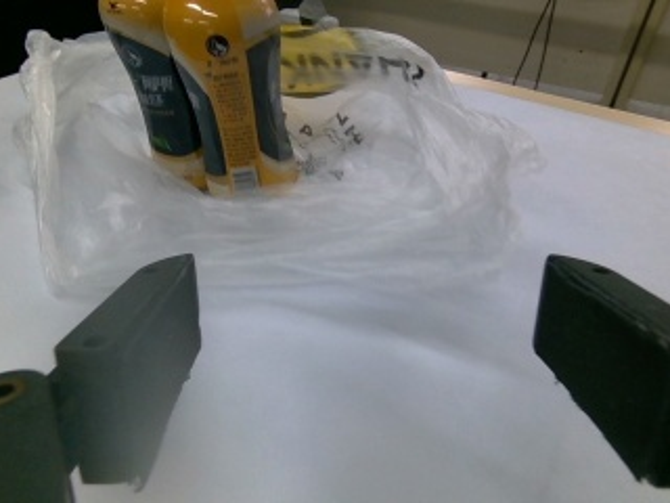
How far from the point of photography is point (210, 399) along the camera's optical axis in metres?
0.203

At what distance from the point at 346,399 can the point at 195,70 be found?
178mm

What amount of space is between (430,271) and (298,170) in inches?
4.33

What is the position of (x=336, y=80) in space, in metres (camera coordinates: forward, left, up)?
(0.351, -0.001, 0.132)

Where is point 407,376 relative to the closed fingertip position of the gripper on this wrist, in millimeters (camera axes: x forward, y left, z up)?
(95, -26, -50)

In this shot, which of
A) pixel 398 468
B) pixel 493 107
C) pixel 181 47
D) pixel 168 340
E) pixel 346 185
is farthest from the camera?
pixel 493 107

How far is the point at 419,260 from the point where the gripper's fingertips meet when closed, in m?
0.151

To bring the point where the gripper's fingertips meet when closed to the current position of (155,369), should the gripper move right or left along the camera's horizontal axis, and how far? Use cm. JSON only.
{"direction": "left", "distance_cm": 3.7}

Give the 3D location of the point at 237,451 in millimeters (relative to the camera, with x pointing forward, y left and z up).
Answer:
(185, 40, -82)

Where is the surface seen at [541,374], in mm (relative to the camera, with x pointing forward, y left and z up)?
(204, -92, -55)

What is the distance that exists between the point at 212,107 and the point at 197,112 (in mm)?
14

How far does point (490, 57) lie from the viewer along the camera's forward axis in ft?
4.899

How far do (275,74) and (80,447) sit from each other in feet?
0.725

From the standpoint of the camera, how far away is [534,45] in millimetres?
1403

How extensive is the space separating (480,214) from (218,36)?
0.568 feet

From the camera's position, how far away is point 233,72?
231 millimetres

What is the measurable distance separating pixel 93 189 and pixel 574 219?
314 mm

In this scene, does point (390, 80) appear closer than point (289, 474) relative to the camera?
No

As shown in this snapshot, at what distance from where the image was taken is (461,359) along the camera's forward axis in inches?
8.35

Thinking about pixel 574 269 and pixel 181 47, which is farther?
pixel 181 47

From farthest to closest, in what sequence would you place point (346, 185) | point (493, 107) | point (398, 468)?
point (493, 107) > point (346, 185) > point (398, 468)

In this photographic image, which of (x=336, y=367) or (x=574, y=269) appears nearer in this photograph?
(x=574, y=269)

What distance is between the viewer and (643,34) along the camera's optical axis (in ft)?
4.095

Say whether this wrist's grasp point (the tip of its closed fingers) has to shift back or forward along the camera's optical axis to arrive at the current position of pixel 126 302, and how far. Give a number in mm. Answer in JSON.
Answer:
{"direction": "back", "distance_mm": 34}

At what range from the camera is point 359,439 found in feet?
0.613

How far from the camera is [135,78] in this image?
0.273 m

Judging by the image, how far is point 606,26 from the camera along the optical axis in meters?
1.281
